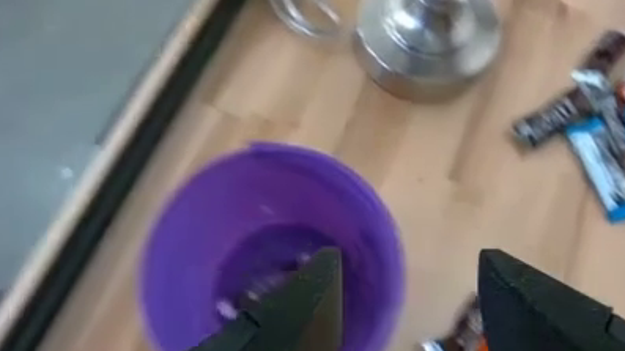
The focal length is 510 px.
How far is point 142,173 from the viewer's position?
0.43 meters

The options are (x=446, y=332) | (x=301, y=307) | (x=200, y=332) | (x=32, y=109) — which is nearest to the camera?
(x=301, y=307)

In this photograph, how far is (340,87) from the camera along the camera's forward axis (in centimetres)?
45.4

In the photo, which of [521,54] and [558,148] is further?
[521,54]

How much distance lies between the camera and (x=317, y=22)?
1.530 ft

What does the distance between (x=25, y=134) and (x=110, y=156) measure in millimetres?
1091

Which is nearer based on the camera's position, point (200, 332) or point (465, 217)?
point (200, 332)

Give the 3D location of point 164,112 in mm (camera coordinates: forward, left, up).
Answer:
(432, 119, 51)

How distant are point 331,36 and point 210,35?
0.11m

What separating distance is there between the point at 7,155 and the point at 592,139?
1355 millimetres

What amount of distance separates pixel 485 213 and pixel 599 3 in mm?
257

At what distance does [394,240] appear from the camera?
0.29 m

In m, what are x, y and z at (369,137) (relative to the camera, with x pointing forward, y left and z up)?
(0.437, -0.050, 0.032)

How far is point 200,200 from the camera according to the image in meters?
0.32

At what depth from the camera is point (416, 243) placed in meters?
0.41

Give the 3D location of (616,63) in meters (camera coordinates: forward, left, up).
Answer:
(0.455, -0.288, 0.107)

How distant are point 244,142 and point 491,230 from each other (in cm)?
21.9

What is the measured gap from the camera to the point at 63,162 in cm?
132.6

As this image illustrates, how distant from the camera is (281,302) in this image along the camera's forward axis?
79 mm

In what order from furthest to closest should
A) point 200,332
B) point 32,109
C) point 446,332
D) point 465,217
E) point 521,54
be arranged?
point 32,109, point 521,54, point 465,217, point 446,332, point 200,332

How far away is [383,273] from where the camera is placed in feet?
1.02

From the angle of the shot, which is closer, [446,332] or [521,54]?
[446,332]

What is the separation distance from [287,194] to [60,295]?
7.21 inches
